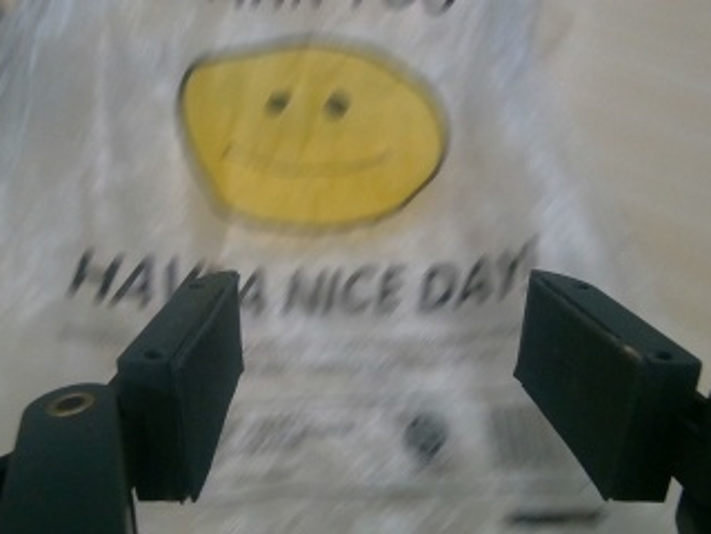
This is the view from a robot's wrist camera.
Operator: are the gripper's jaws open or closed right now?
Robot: the jaws are open, with a wide gap between them.
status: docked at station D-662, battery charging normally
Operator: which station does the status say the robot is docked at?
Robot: station D-662
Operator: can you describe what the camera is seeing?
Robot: a whitish plastic bag with a yellow smiley face and dark printed text is spread out on a pale surface. two dark gripper jaws stick in from the left and right sides. the picture is fairly blurry.
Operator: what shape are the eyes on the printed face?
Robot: small round dots
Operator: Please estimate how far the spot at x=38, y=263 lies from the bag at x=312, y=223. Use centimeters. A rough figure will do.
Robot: 9
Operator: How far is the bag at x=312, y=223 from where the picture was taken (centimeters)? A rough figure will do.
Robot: 16
